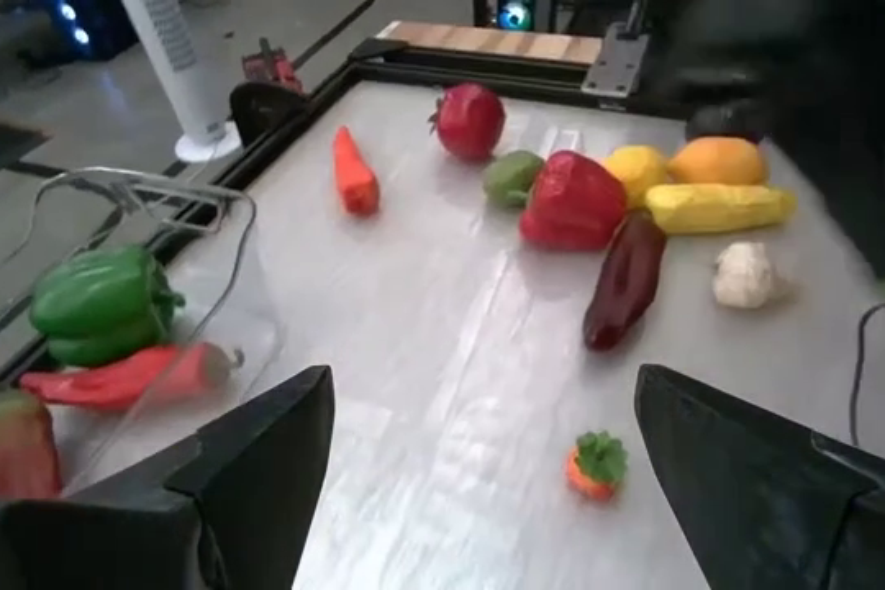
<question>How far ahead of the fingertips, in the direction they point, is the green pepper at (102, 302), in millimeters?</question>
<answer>About 221 mm</answer>
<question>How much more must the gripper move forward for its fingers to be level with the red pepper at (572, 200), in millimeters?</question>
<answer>About 295 mm</answer>
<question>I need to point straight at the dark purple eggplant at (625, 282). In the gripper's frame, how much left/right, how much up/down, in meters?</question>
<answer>Right by 0.118 m, then down by 0.057 m</answer>
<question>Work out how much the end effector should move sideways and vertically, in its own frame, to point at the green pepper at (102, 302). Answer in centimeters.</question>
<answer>Left by 22.6 cm, then down by 6.2 cm</answer>
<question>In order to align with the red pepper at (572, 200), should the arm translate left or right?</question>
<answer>Right</answer>
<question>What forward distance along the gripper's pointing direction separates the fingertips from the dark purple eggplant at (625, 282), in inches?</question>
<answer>About 9.8 in</answer>
